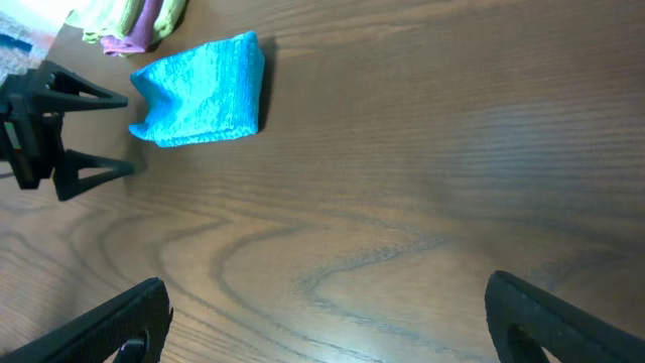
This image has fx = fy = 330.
- Which has more distance from the camera: point column 535, row 38 or point column 353, row 66?
= point column 353, row 66
- Range to point column 555, row 111 (mm)?
= 199
- Tell me: point column 501, row 236 or point column 341, row 232, which is nearer the camera?
= point column 501, row 236
- From the camera, how far is point column 492, row 86 (mm)?
= 225
- Find the depth of point column 510, row 207. Measure in mm.
= 193
